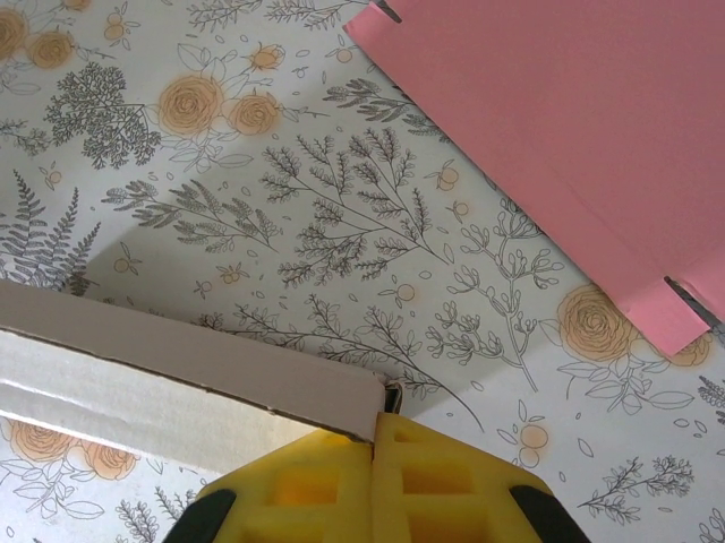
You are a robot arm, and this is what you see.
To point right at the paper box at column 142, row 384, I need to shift 49 mm left and 10 mm up.
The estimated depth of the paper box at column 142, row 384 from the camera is 94 mm.
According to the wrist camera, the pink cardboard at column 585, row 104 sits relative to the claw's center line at 54 mm up.
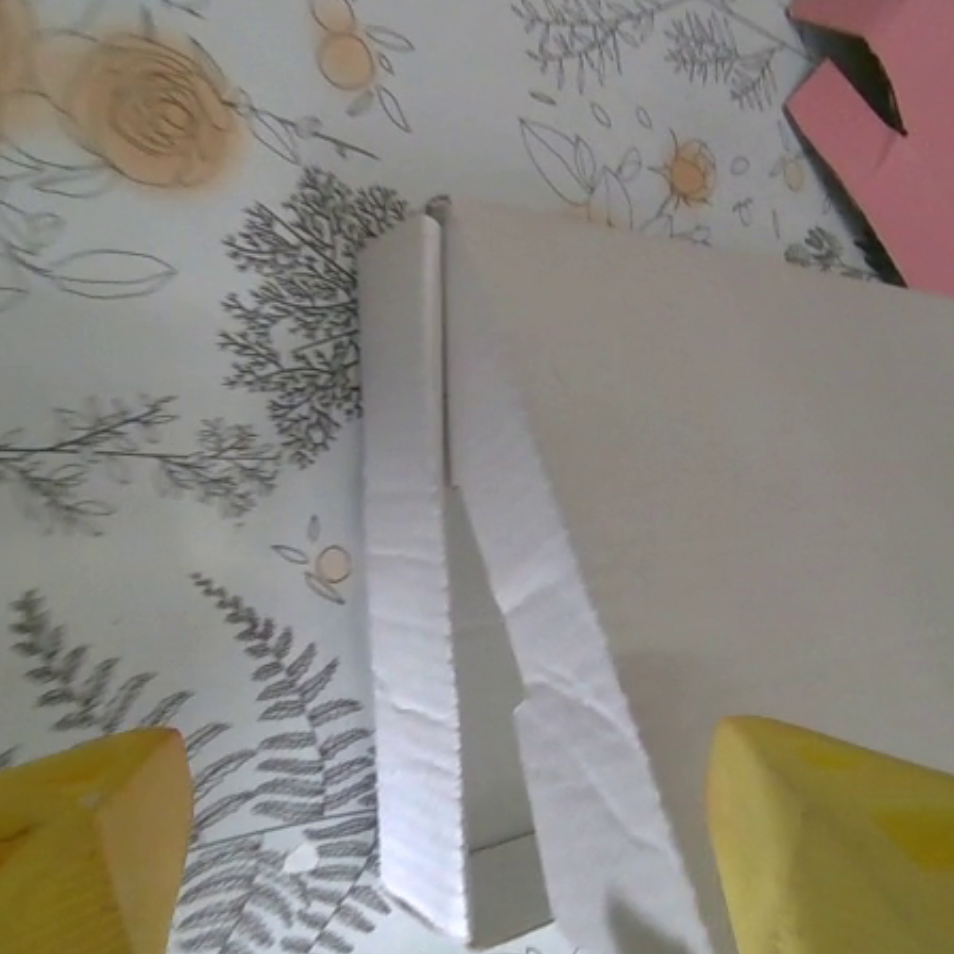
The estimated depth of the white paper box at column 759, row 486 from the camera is 156 mm.
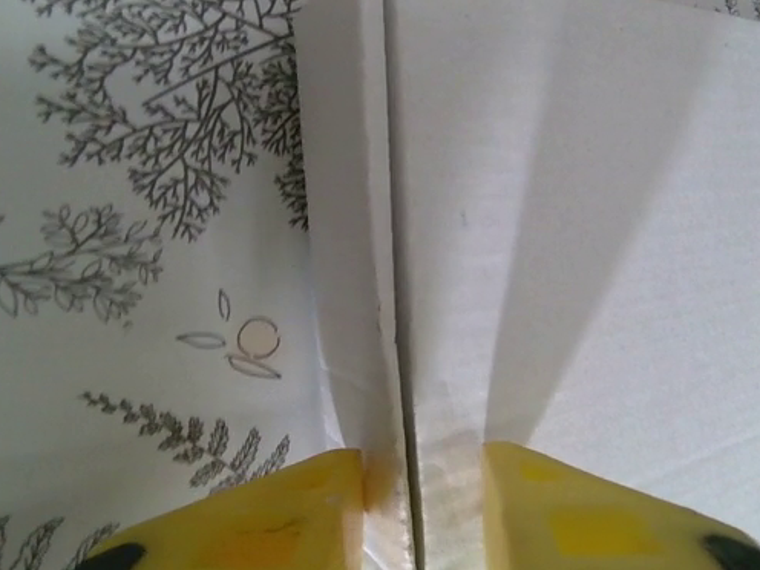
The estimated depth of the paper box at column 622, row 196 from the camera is 107 mm.
